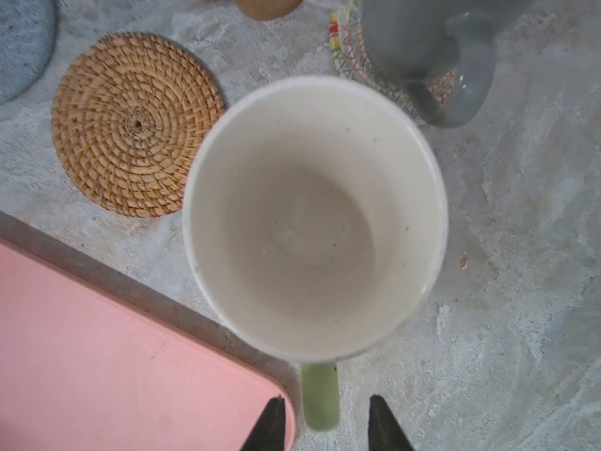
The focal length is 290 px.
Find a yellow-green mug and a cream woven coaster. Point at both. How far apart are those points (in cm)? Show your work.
Yellow-green mug: pixel (314, 216), depth ≈ 19.1 cm
Cream woven coaster: pixel (349, 55), depth ≈ 19.3 cm
Gap in the image plane ≈ 10.3 cm
Depth gap = 19.3 - 19.1 = 0.2 cm
Total distance = √(gap in the image plane² + depth gap²) = √(10.3² + 0.2²) = 10.3 cm
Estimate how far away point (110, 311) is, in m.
0.19
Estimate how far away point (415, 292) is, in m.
0.10
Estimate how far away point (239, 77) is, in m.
0.19
